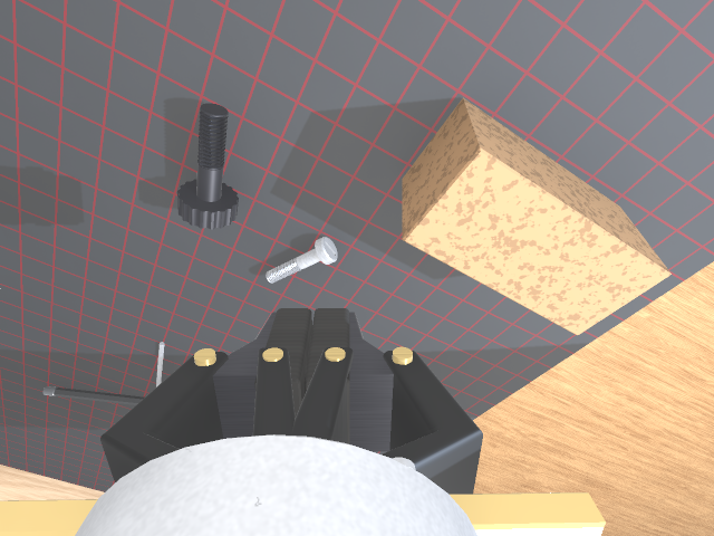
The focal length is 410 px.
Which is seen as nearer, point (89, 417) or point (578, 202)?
point (578, 202)

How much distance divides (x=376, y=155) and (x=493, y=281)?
0.081 metres

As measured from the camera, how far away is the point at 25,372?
0.353m

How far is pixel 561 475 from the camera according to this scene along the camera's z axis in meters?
1.855

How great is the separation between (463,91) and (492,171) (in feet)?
0.178

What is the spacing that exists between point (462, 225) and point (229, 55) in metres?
0.122

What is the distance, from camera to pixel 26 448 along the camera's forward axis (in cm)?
45.6

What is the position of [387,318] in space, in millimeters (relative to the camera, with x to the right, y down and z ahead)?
(20, 34, 272)

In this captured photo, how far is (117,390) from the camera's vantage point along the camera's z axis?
35.9cm

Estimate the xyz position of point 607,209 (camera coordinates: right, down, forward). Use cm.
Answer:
(11.2, -2.6, 18.2)

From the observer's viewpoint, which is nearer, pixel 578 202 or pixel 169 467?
pixel 169 467

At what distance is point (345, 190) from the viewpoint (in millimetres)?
212

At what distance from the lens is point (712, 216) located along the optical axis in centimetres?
20.4

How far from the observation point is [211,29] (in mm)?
169

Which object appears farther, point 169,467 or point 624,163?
point 624,163

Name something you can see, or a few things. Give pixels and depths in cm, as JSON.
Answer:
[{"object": "pencil", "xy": [92, 395], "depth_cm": 35.9}, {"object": "bolt", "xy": [310, 257], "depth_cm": 22.9}, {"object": "box", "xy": [523, 223], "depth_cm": 15.5}]

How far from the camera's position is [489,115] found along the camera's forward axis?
7.15 inches

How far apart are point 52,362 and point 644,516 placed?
8.814 ft
